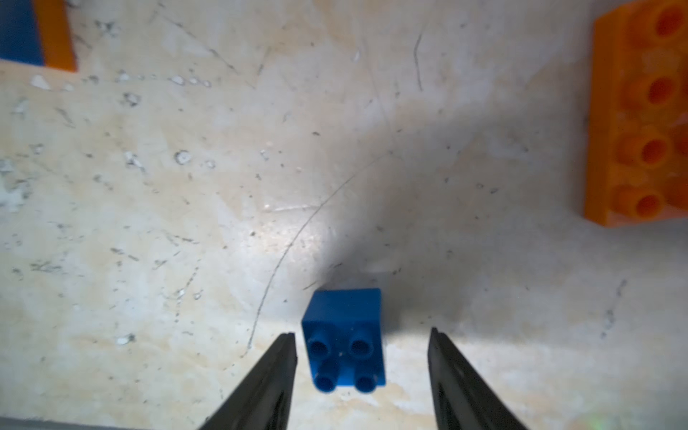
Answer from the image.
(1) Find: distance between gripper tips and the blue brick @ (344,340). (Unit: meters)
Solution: 0.011m.
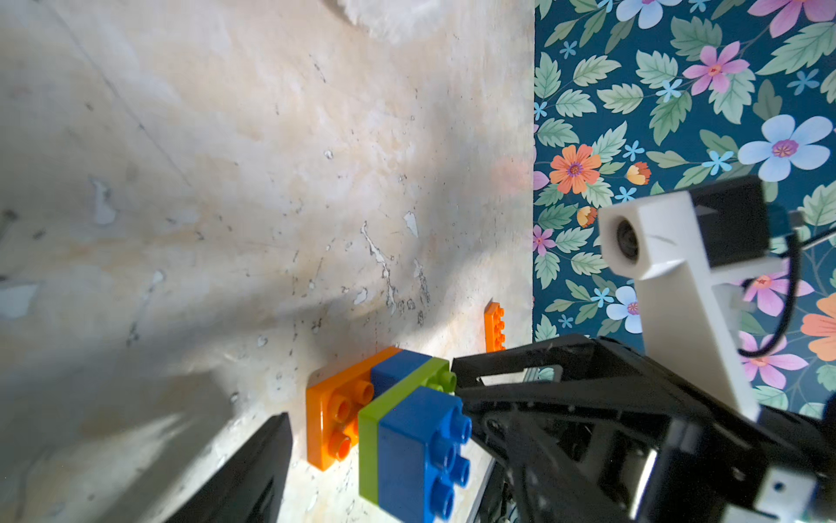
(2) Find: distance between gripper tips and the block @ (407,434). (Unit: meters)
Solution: 0.006m.
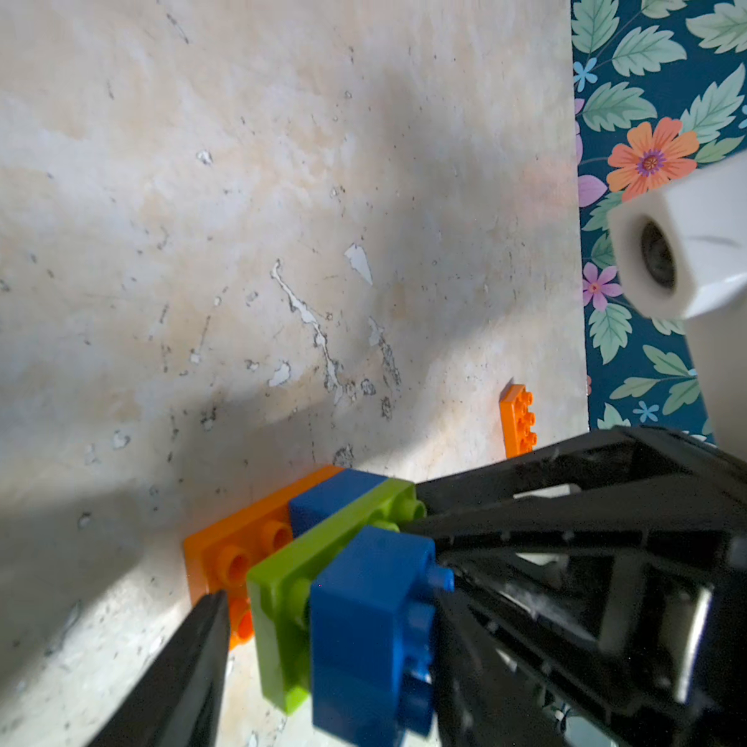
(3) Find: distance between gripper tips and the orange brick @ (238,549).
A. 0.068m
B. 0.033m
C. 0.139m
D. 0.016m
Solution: B. 0.033m
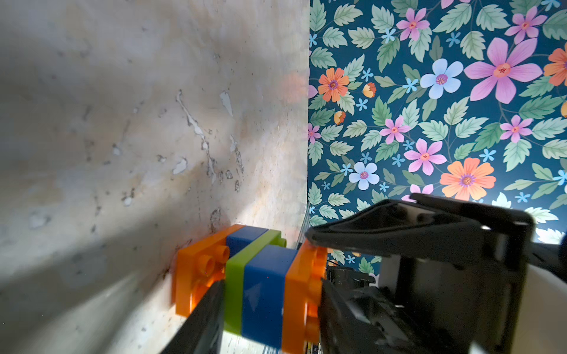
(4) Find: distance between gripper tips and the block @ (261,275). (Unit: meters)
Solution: 0.015m.
